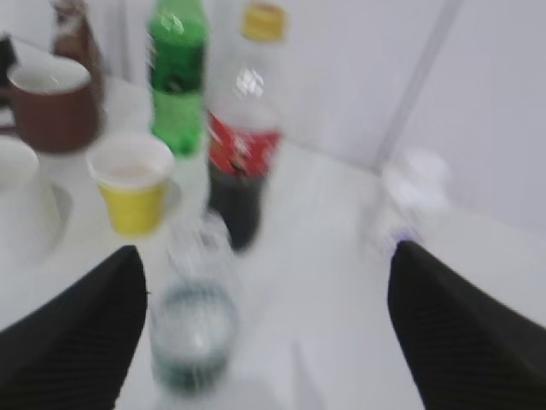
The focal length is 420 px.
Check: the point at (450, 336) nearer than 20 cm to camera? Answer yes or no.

yes

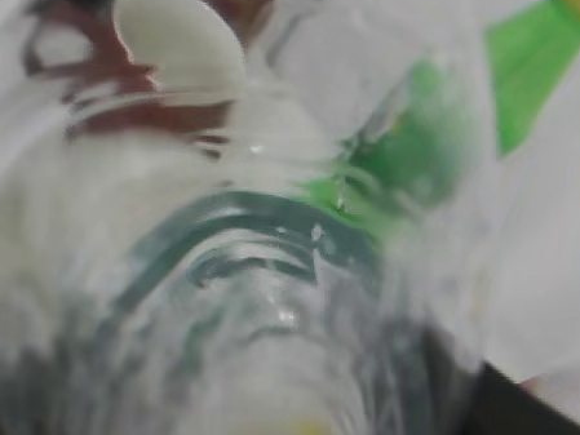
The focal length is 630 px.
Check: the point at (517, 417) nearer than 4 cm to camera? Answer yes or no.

no

